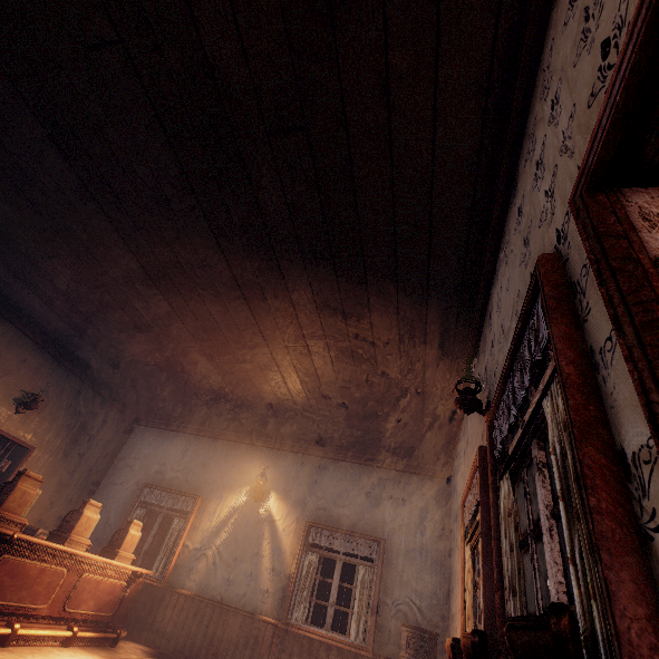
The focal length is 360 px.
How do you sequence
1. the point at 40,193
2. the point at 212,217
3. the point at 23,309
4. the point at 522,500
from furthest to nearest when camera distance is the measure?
the point at 23,309
the point at 40,193
the point at 212,217
the point at 522,500

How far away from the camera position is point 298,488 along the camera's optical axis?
7687mm

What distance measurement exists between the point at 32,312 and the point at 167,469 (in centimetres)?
447

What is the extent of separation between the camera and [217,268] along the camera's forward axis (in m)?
4.31

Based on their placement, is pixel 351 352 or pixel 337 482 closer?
pixel 351 352

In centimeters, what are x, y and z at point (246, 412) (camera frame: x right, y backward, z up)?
(-174, -754, -174)

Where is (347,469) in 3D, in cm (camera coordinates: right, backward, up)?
(38, -777, -302)

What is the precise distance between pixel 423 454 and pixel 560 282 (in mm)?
6336

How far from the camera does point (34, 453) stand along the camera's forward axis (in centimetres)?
701

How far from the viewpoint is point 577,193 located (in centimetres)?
114

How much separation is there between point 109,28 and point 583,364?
12.0 feet

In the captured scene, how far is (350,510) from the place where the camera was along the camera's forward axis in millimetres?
7247

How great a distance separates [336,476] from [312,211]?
6.10 m

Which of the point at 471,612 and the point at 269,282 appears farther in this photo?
the point at 269,282

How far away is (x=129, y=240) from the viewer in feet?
14.0

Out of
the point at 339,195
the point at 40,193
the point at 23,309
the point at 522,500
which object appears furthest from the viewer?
the point at 23,309

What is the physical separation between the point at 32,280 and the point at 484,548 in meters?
6.84

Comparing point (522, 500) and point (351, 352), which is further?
point (351, 352)

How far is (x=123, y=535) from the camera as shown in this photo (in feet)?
19.6

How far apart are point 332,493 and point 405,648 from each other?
9.07ft

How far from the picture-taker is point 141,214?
3.92m

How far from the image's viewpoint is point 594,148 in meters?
1.02

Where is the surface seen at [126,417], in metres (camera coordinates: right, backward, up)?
(-5.19, -9.12, -2.25)
